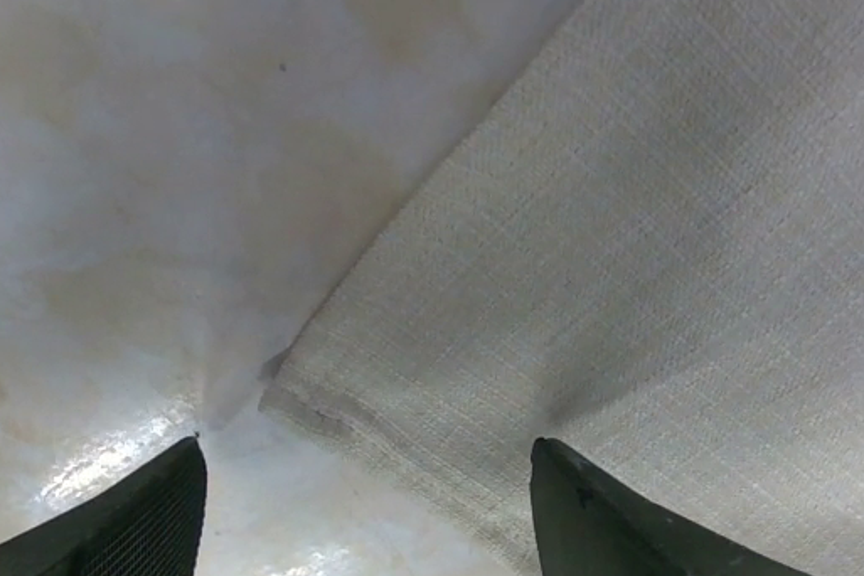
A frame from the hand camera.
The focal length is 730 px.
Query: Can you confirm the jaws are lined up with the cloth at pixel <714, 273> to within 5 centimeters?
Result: no
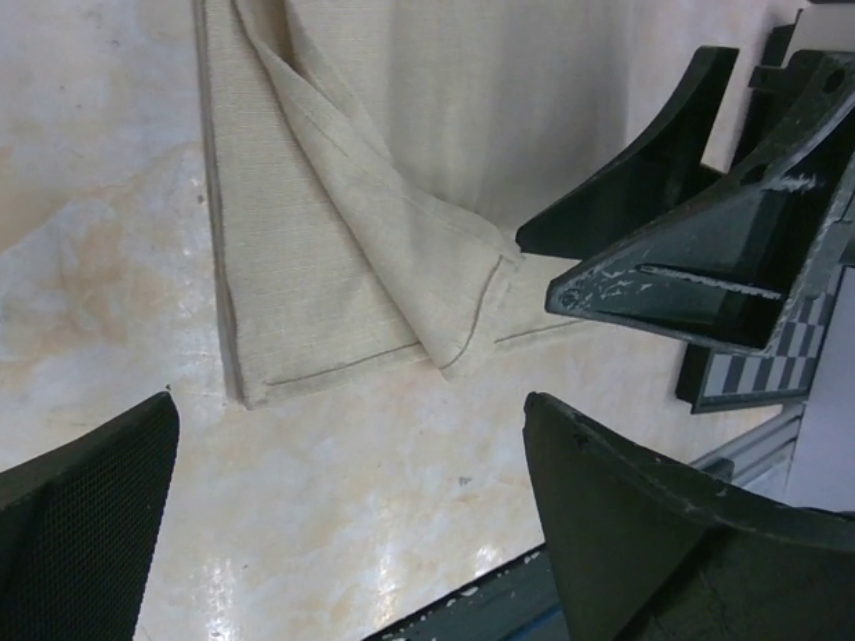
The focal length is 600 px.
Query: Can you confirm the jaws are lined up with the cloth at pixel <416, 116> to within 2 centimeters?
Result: no
